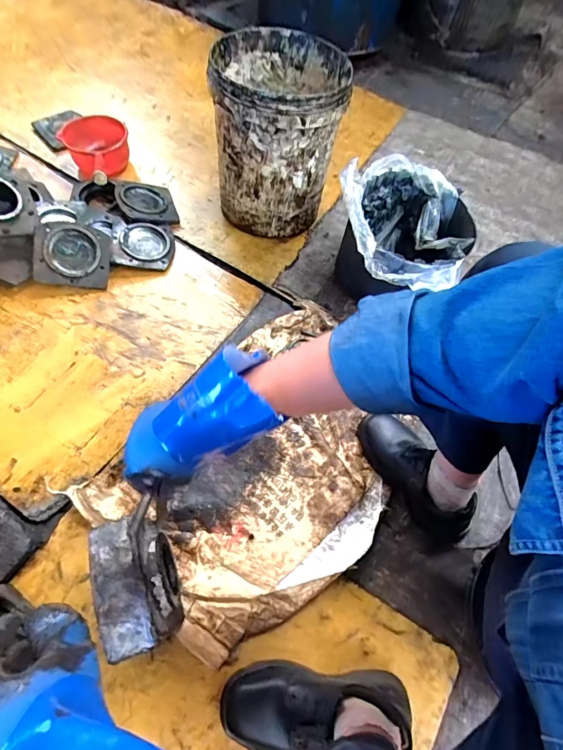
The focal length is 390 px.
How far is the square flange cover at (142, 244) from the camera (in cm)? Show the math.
Opposite edges: (110, 238), (174, 250)
True size ≈ 16.1 cm
Size in pixels = √((174 − 110)² + (250 − 238)²) = 65 px
Distance = focal length × true size ÷ size in pixels = 390 × 16.1 ÷ 65 = 96.6 cm
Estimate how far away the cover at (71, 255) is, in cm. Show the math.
Opposite edges: (32, 256), (110, 256)
True size ≈ 18.1 cm
Size in pixels = 110 − 32 = 78 px
Distance = focal length × true size ÷ size in pixels = 390 × 18.1 ÷ 78 = 90.5 cm
